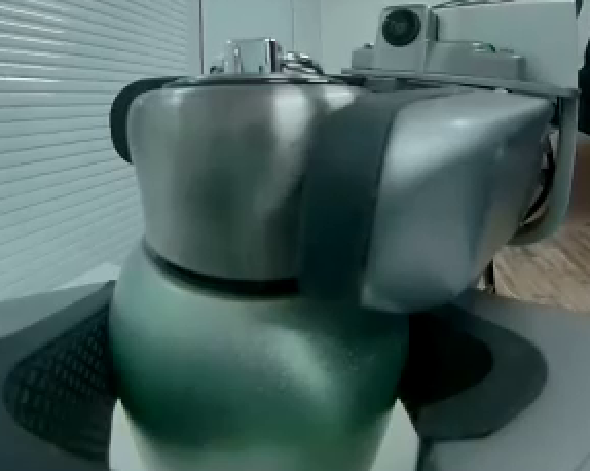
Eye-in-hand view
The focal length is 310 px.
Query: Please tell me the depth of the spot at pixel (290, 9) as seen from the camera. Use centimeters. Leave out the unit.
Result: 156.5
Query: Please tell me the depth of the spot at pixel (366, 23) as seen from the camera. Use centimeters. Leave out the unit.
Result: 257.0
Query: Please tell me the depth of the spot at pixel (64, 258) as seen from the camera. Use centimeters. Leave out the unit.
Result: 48.4
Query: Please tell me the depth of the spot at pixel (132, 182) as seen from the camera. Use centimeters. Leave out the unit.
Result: 62.0
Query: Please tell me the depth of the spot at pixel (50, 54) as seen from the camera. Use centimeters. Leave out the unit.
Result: 34.7
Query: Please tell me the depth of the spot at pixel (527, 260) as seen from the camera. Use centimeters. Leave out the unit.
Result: 202.5
